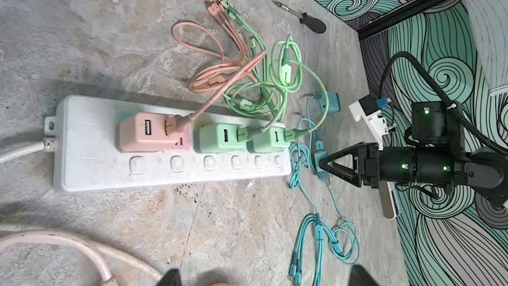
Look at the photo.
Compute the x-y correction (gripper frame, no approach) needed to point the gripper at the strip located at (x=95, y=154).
Left 0.146 metres, then down 0.051 metres
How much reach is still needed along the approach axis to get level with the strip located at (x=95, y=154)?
0.149 metres
